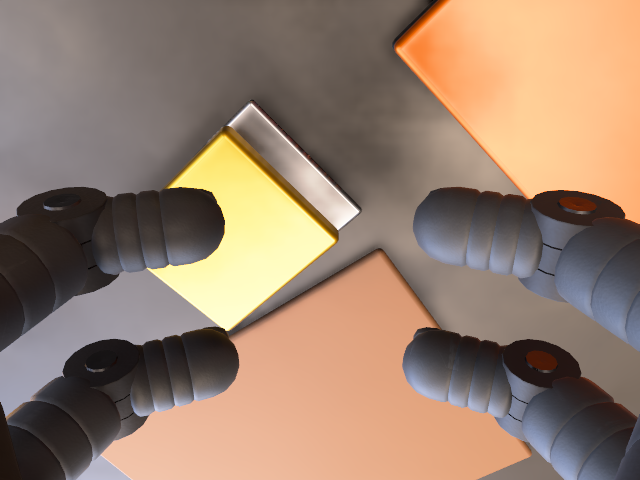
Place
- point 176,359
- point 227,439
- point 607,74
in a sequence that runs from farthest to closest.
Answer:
point 227,439, point 607,74, point 176,359

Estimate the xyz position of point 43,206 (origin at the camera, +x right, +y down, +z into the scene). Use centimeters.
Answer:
(-5.2, -0.6, 10.0)

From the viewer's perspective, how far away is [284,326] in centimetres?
19.3

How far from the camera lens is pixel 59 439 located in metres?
0.101

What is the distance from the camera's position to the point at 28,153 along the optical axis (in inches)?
6.61

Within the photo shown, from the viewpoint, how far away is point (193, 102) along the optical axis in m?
0.160

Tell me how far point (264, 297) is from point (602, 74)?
12.0 centimetres

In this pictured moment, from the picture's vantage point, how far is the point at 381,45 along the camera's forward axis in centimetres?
15.2

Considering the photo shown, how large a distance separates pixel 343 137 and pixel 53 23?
8.8 cm

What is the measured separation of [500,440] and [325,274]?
0.344 feet

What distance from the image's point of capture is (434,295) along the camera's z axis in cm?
19.1

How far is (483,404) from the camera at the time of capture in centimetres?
11.7

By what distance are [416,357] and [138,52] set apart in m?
0.114

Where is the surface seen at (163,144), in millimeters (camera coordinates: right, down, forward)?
(-48, -30, 166)

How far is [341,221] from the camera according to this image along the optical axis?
175 mm

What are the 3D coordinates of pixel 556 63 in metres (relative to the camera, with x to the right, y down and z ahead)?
(0.064, -0.048, 0.145)

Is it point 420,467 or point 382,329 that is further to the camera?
point 420,467

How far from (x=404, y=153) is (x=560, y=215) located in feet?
0.252

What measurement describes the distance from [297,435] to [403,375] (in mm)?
52

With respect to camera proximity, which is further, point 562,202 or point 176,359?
point 176,359

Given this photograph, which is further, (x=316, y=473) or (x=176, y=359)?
(x=316, y=473)

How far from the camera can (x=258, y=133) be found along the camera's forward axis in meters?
0.161

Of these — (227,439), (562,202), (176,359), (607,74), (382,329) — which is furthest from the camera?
(227,439)
